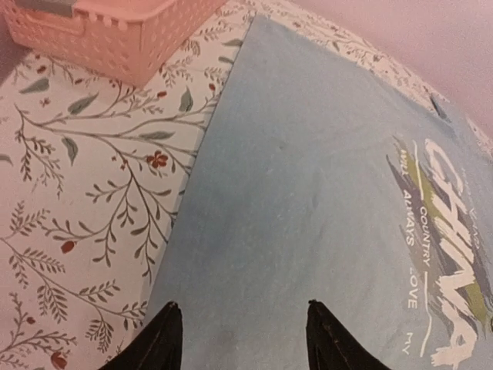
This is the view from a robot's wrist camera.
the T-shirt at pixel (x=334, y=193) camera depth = 9 inches
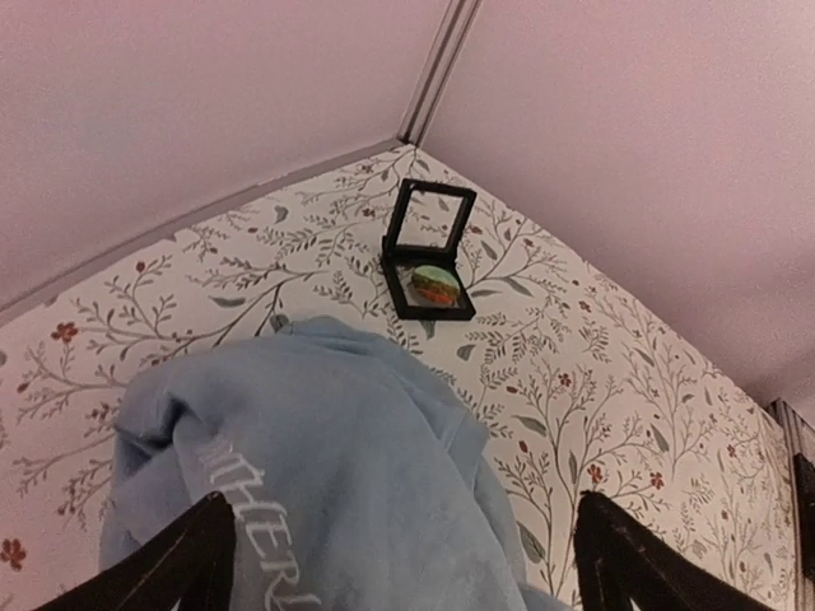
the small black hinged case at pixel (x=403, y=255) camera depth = 15 inches
